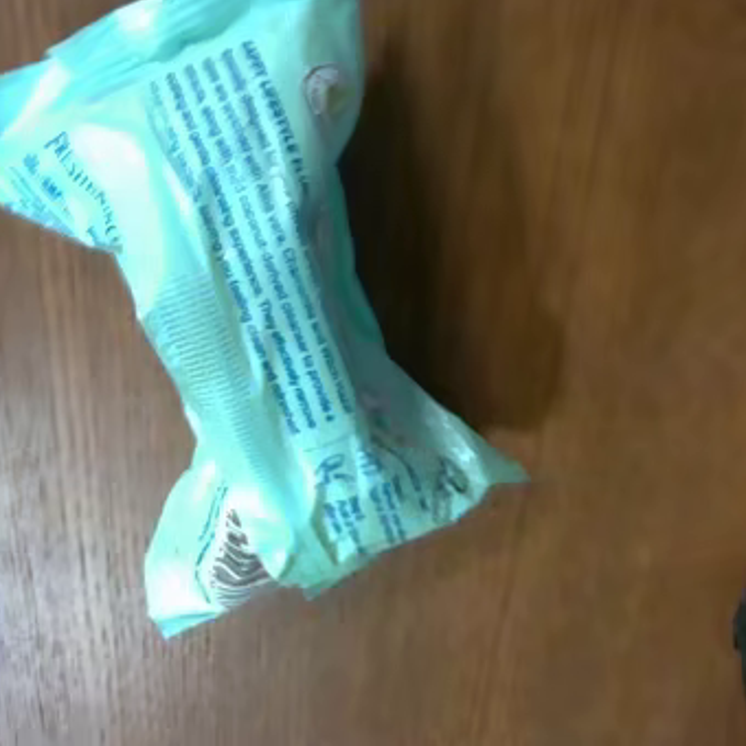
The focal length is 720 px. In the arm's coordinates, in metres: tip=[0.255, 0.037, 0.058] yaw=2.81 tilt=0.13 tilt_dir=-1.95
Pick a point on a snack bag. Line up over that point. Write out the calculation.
Snack bag: pixel (159, 141)
Where the gripper would land: (385, 498)
Error right in the image: about -0.035 m
Error up in the image: about 0.058 m
Image right, in the arm's axes = (cos(yaw), sin(yaw)) = (cos(2.81), sin(2.81)) = (-0.946, 0.326)
Image up, in the arm's axes = (-sin(yaw), cos(yaw)) = (-0.326, -0.946)
Move = error right * image right + error up * image up = -0.035 * (-0.946, 0.326) + 0.058 * (-0.326, -0.946) = (0.014, -0.066) m
Target = tip + move = (0.255, 0.037) + (0.014, -0.066) = (0.269, -0.029) m
Length of the move = sqrt(0.014^2 + (-0.066)^2) = 0.067 m
Lined up already (within 0.02 m)? 0.067 >= 0.02, so no
